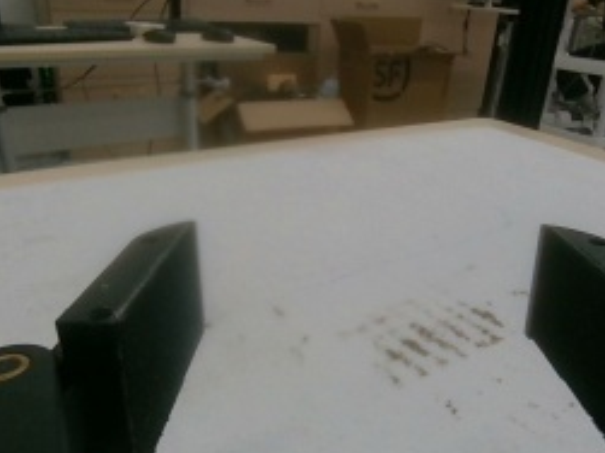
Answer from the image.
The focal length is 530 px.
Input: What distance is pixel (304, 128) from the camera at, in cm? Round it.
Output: 233 centimeters
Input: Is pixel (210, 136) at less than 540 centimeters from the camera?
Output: yep
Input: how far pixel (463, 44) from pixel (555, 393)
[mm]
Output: 3193 millimeters
